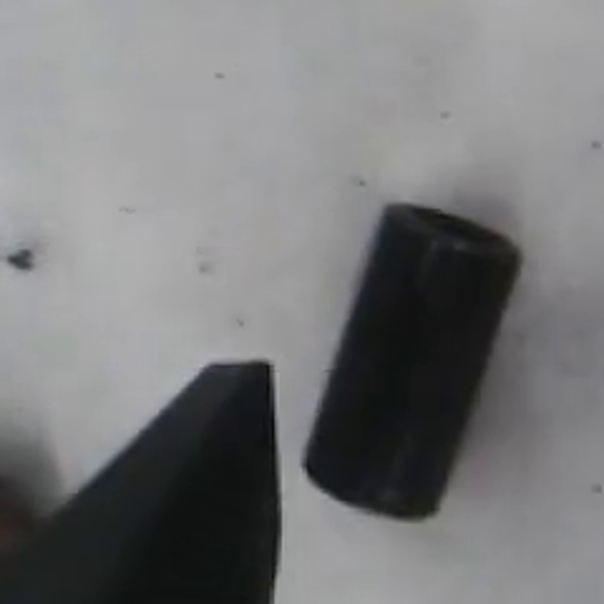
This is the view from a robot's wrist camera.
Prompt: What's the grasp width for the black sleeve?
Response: 1.7cm

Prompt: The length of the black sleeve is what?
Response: 3.6cm

